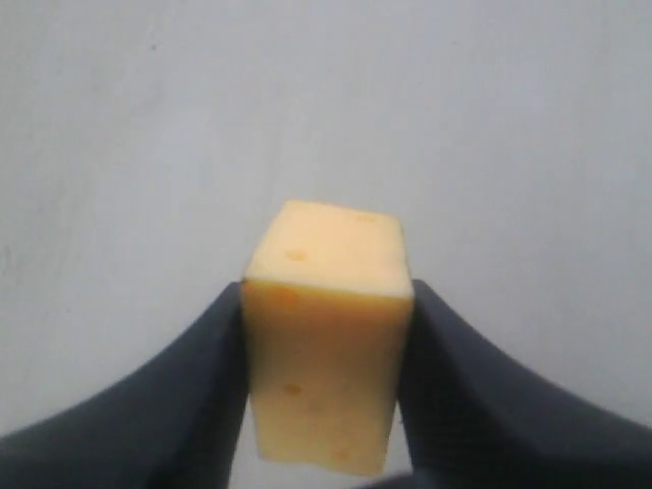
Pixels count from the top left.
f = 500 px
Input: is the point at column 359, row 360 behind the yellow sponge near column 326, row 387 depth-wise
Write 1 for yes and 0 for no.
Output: 0
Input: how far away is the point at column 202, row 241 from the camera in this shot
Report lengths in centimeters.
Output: about 23cm
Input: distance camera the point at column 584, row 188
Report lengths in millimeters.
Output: about 263mm
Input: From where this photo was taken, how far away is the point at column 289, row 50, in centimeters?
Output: about 26cm
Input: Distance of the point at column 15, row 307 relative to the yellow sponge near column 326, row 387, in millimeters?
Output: about 172mm
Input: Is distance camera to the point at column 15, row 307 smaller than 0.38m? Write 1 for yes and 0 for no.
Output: 1
